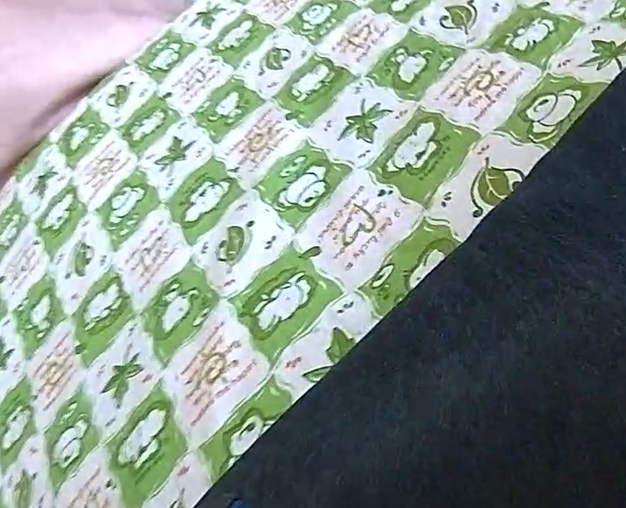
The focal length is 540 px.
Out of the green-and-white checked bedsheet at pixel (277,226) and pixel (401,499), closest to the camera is pixel (401,499).
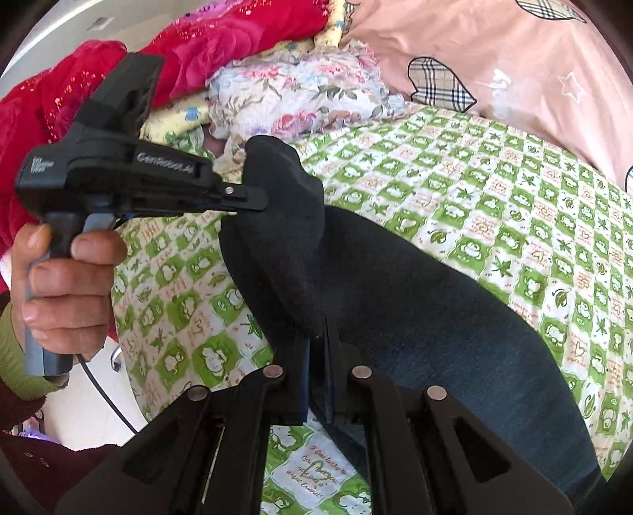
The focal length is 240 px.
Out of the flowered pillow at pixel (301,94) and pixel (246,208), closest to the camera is pixel (246,208).
